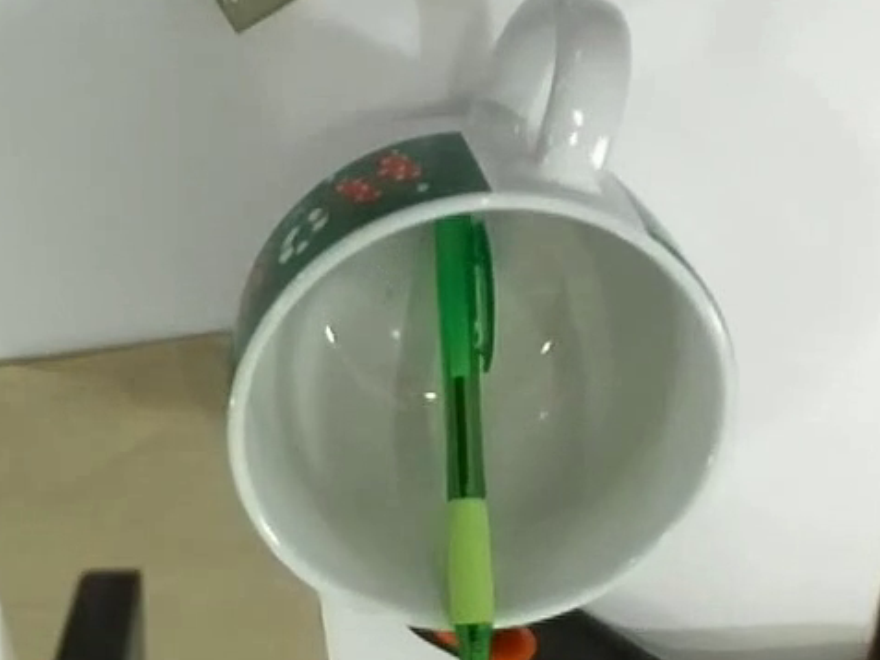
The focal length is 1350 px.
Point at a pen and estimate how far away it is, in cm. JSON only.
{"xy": [463, 247], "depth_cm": 34.9}
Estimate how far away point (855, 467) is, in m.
0.427
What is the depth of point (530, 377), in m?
0.390
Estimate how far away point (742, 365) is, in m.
0.408
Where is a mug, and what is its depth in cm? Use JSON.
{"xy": [611, 377], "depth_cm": 36.3}
